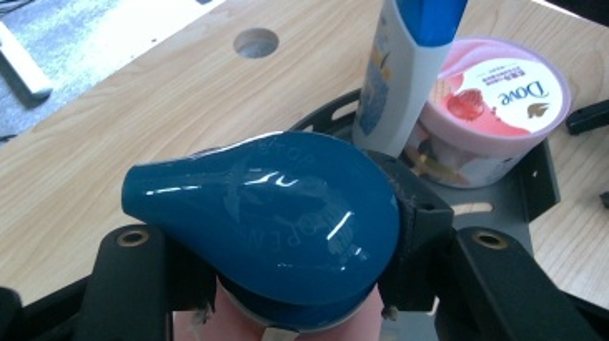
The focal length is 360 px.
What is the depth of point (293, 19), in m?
0.412
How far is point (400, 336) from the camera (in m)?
0.232
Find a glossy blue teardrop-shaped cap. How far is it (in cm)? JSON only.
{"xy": [277, 203], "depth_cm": 7.4}
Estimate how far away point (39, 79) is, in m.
1.245
